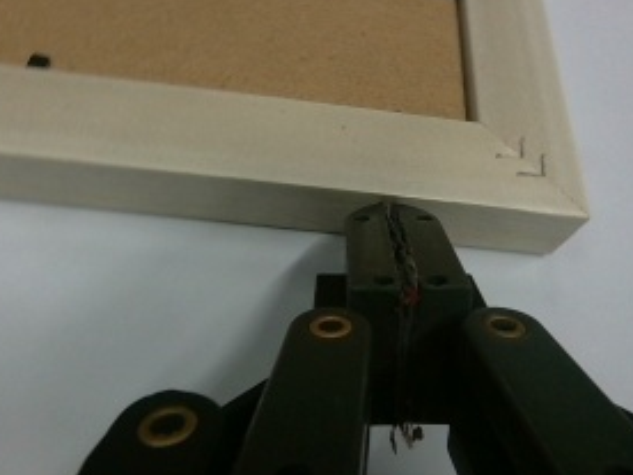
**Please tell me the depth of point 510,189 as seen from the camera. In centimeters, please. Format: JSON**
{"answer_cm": 9.9}

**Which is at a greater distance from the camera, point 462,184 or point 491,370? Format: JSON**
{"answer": "point 462,184"}

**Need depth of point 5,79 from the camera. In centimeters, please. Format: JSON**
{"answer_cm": 10.1}

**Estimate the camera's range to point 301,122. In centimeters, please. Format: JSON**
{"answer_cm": 10.3}

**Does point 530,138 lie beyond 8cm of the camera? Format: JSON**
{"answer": true}

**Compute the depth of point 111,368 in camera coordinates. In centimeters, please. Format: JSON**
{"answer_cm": 10.0}

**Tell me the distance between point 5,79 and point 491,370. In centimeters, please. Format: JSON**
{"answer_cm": 10.4}

